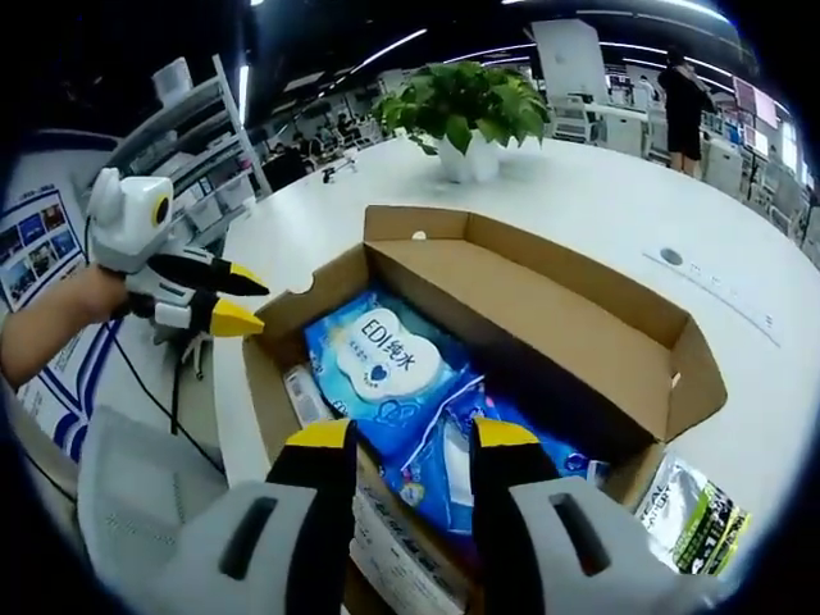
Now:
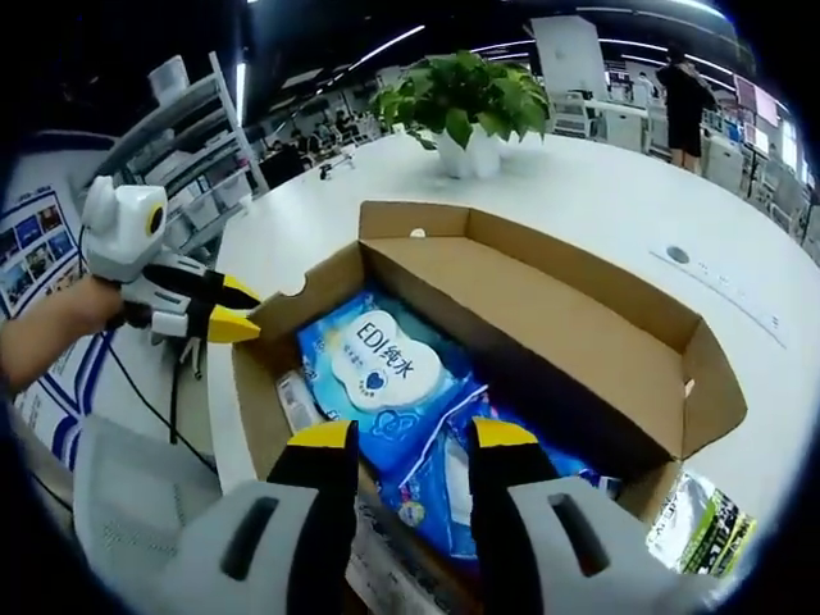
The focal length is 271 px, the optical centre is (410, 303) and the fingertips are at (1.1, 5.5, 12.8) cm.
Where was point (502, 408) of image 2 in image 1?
[497, 397]
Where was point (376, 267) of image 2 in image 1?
[379, 267]
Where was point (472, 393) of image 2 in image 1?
[469, 382]
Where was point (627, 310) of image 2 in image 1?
[619, 310]
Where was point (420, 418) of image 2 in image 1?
[421, 406]
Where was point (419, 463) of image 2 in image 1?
[420, 447]
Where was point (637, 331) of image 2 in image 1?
[629, 329]
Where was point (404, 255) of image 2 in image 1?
[406, 256]
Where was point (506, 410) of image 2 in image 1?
[501, 399]
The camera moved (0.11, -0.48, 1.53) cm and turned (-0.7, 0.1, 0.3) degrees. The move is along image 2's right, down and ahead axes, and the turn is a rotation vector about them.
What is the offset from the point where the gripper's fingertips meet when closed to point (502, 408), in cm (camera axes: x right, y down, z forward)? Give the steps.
In image 1: (497, 397)
Lens distortion: too large to triangulate
Estimated depth ≈ 15.2 cm
Right of the camera ≈ 5.7 cm
Down from the camera ≈ 6.5 cm
From the fingertips = (right, down, depth) − fingertips = (5.7, 6.5, 15.2) − (1.1, 5.5, 12.8) = (4.6, 1.0, 2.4) cm
Is that point where the fingertips would close? no
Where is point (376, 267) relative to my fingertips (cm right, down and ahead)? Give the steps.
In image 1: (379, 267)
Lens distortion: small
Without the rotation = (379, 267) rotated by (0.7, -0.1, -0.3) degrees = (378, 264)
Shift in y = 264 − 267 = -3 px, too small to triangulate
Estimated depth ≈ 24.9 cm
Right of the camera = (x − centre x) × depth / focal length = (376 − 410) × 24.9 / 271 = -3.1 cm
Down from the camera = (y − centre y) × depth / focal length = (267 − 303) × 24.9 / 271 = -3.3 cm
From the fingertips = (right, down, depth) − fingertips = (-3.1, -3.3, 24.9) − (1.1, 5.5, 12.8) = (-4.2, -8.8, 12.1) cm
Is that point where the fingertips would close? no
